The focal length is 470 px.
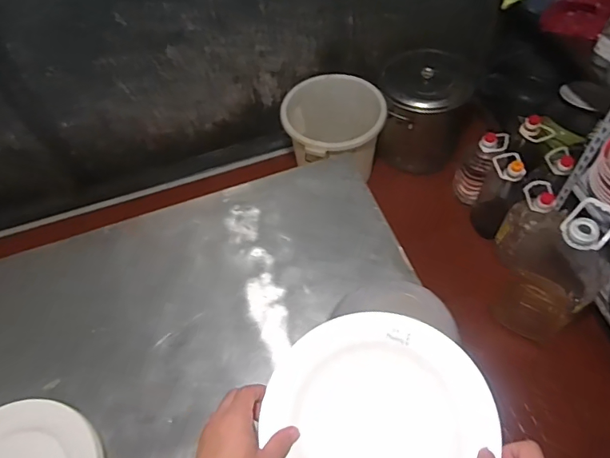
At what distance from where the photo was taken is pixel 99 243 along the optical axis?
3.103ft

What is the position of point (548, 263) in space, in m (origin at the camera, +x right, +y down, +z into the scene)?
(0.799, 0.117, 1.501)

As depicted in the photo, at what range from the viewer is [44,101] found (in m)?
1.735

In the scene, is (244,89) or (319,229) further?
(244,89)

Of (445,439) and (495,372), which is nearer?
(445,439)

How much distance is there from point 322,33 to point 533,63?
0.881m

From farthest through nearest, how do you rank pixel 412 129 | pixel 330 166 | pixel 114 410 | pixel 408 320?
pixel 412 129 → pixel 330 166 → pixel 114 410 → pixel 408 320

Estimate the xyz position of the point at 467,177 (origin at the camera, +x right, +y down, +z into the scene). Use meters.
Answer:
(0.682, -0.208, 1.947)

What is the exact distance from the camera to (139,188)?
2.184 metres

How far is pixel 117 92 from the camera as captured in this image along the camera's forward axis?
177.1 cm

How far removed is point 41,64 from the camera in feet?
5.404

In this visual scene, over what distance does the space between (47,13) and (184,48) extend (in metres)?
0.425

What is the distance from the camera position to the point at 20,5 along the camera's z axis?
1492mm

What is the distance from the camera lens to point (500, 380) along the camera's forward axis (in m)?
1.709

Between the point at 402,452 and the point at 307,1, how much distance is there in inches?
64.46

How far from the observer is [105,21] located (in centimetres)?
155.3

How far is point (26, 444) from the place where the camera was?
0.714 metres

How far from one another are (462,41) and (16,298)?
6.022ft

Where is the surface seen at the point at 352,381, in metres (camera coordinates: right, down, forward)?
(0.060, 0.194, 0.577)

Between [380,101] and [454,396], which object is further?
[380,101]

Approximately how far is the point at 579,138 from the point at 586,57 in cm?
30.9

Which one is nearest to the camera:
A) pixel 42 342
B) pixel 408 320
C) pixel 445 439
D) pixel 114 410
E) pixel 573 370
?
pixel 445 439

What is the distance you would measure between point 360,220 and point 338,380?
0.406m
